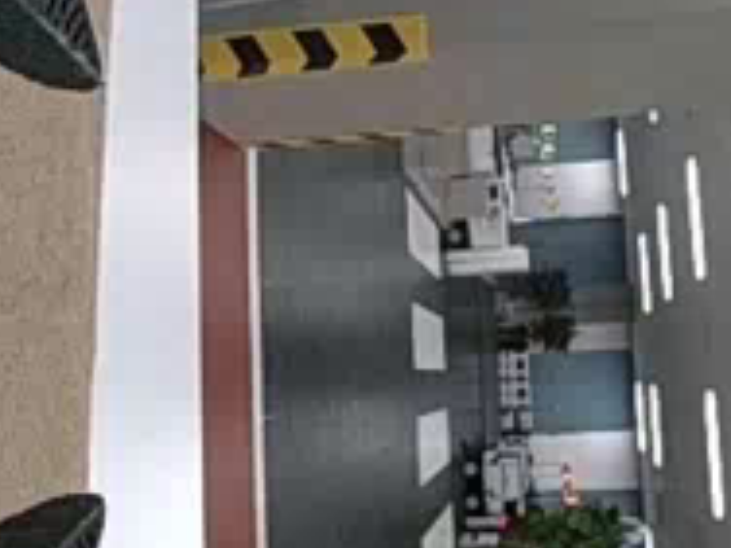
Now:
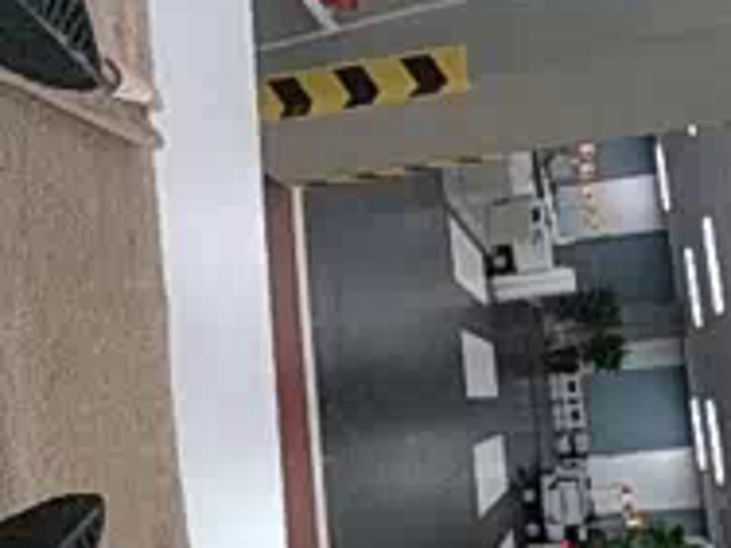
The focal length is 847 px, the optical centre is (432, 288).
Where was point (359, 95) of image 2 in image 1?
[317, 59]
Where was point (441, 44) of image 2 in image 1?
[402, 13]
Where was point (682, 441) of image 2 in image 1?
[623, 423]
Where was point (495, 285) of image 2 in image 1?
[449, 260]
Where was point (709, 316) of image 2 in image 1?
[658, 303]
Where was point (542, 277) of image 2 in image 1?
[496, 255]
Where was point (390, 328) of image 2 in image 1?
[340, 296]
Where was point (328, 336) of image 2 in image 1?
[275, 300]
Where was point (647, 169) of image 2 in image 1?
[607, 153]
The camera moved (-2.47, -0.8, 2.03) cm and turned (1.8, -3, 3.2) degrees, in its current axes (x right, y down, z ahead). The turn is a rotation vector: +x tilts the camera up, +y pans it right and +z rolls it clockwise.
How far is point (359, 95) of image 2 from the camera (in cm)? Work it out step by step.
In image 1: (317, 59)
Lens distortion: small
Without the rotation = (317, 59) rotated by (-1.8, 3, -3.2) degrees = (351, 94)
Shift in x = 351 − 359 = -8 px, too small to triangulate
Depth by eye ≈ 229.1 cm
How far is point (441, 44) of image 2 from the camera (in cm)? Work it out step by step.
In image 1: (402, 13)
Lens distortion: small
Without the rotation = (402, 13) rotated by (-1.8, 3, -3.2) degrees = (432, 43)
Shift in x = 432 − 441 = -9 px, too small to triangulate
Depth by eye ≈ 223.0 cm
